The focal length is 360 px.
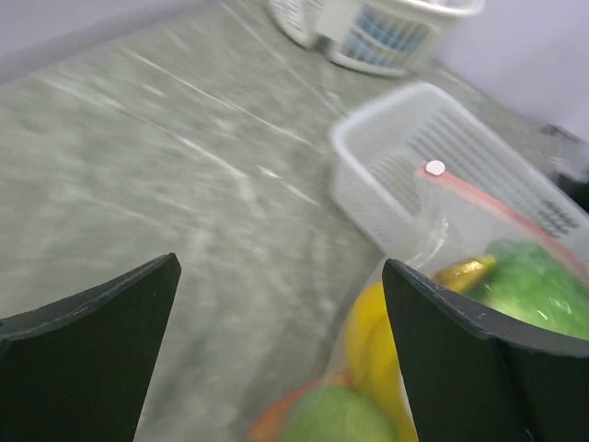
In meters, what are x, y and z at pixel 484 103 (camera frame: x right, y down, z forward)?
(0.432, -0.270, 0.806)

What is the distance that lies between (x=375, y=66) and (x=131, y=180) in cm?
49.1

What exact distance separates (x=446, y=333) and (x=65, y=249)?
1.217ft

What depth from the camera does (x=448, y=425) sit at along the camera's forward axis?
0.284 feet

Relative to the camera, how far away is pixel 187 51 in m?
0.569

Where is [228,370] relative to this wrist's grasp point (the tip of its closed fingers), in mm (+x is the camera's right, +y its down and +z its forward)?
(-56, 122, 192)

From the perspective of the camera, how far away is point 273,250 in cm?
42.8

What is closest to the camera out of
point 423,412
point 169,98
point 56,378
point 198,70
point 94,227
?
point 56,378

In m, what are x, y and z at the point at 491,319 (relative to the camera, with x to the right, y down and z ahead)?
(0.048, 0.023, 0.086)

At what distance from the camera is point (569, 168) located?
2.533 ft

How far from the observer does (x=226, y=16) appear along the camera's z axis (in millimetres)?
658

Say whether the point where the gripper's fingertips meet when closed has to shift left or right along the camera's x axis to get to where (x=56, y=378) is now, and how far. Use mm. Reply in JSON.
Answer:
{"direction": "left", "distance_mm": 44}

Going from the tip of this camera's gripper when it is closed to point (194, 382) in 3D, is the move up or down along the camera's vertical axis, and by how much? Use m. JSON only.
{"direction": "down", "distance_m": 0.128}

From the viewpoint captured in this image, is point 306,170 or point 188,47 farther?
point 188,47

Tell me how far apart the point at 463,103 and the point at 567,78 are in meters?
0.249

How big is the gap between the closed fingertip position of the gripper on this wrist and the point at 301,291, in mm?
268

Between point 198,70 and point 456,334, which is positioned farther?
point 198,70

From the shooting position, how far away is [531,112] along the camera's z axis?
86.6 cm

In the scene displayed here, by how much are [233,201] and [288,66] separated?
321mm

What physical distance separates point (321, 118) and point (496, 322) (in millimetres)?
540

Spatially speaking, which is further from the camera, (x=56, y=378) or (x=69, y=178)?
(x=69, y=178)

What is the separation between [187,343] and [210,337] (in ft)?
0.073

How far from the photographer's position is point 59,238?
355mm

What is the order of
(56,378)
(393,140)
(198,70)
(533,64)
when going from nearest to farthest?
(56,378) < (198,70) < (393,140) < (533,64)

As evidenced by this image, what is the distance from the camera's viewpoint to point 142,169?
0.427m

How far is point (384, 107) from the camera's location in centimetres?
49.5

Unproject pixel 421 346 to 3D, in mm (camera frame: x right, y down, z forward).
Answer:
(38, 36, 105)
